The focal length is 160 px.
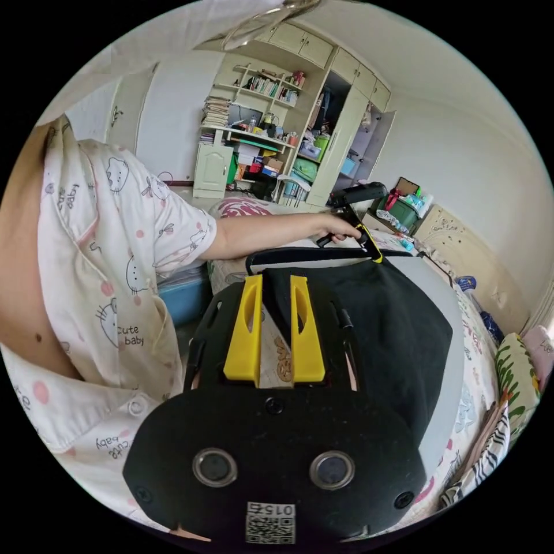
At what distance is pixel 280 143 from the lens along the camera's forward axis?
60.24 inches

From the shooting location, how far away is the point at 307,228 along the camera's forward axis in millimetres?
313

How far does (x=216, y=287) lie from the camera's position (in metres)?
0.318

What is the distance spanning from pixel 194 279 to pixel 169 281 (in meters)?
0.069

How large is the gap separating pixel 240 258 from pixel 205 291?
24.6 cm

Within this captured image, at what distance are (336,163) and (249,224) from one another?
238.3cm

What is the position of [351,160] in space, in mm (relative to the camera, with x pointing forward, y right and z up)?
(1973, 1126, 1870)

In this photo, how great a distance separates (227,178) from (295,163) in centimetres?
88.6

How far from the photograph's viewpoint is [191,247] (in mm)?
236

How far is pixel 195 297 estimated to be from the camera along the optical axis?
48.0 cm

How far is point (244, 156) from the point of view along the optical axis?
1.655 meters

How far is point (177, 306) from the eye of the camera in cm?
45.6

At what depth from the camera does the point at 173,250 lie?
219mm

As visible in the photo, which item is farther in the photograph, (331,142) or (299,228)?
(331,142)

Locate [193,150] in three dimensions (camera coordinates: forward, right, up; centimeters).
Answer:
(154.8, -109.1, 169.4)

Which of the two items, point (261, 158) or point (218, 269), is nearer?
point (218, 269)

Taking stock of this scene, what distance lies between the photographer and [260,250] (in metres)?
0.309

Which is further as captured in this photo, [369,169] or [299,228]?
[369,169]

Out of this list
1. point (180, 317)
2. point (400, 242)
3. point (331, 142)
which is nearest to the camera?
point (180, 317)

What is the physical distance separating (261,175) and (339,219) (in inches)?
79.06

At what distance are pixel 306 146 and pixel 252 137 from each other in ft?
2.228

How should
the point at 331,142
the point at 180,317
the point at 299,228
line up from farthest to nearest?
the point at 331,142
the point at 180,317
the point at 299,228

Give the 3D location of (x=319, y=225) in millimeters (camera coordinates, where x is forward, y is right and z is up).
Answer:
(319, 86, 117)
